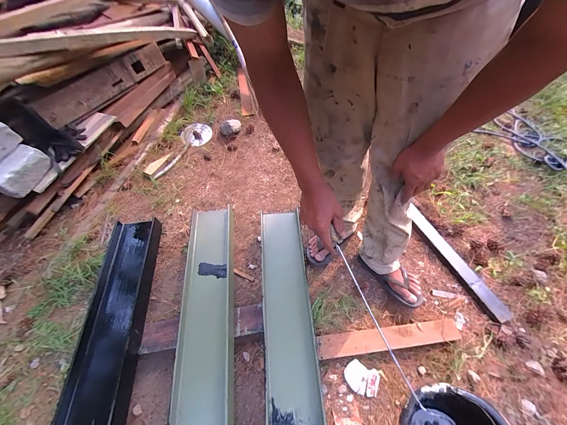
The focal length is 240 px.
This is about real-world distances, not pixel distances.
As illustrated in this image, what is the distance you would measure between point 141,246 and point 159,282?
16.5 centimetres

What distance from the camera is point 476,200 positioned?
1.04 m

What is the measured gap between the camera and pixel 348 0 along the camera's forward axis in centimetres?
25.1

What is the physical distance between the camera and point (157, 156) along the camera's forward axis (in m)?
1.31

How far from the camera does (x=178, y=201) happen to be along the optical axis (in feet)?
3.75

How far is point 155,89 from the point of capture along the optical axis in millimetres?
1471

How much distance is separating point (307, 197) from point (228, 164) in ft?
2.84

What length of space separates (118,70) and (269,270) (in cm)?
135.4

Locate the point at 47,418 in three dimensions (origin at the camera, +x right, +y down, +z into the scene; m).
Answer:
(-0.711, 0.620, 0.718)

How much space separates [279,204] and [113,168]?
2.929ft

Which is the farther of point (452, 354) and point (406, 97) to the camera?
point (452, 354)

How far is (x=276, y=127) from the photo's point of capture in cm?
44.2

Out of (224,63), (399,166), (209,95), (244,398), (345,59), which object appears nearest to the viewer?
(345,59)

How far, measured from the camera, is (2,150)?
94.3 cm

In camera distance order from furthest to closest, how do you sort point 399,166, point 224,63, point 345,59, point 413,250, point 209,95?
point 224,63 > point 209,95 > point 413,250 > point 399,166 > point 345,59

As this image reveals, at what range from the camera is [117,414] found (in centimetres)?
63.1

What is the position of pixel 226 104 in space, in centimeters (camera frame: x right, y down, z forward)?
(-37.7, -71.5, 158.1)

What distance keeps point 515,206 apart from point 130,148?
6.187ft

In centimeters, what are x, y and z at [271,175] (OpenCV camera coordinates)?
(-6.1, -19.0, 122.5)

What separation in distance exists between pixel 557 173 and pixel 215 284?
1565 millimetres

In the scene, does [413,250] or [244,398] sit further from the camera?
[413,250]

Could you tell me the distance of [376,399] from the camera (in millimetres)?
693

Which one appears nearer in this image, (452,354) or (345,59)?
(345,59)
